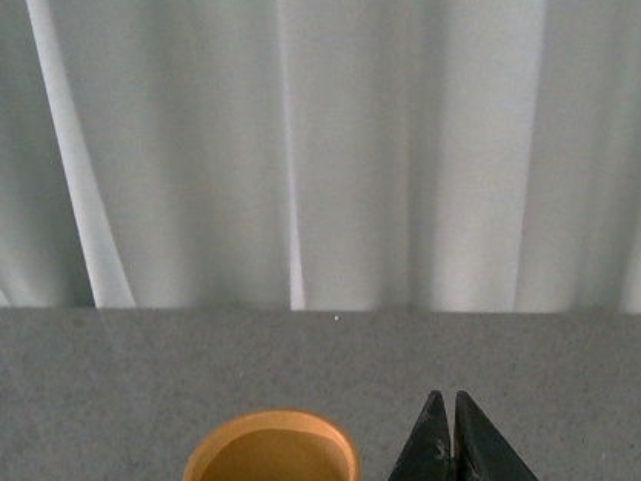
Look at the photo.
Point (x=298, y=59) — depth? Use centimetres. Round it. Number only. 48
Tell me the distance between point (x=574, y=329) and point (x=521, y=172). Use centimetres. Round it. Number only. 17
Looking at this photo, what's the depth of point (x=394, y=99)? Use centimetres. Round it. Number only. 51
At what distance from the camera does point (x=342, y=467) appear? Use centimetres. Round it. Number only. 29
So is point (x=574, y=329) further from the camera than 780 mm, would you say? No.
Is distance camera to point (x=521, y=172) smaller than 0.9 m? Yes.
